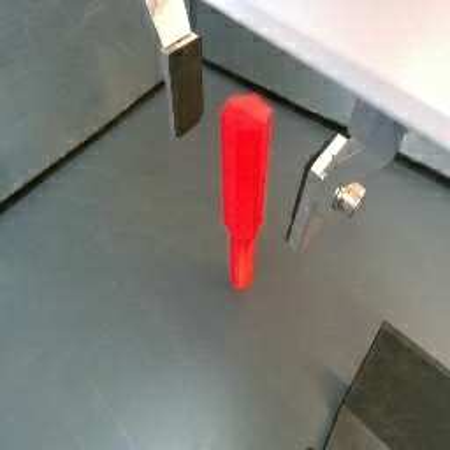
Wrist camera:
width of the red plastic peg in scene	19 millimetres
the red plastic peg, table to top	100 millimetres
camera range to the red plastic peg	115 millimetres
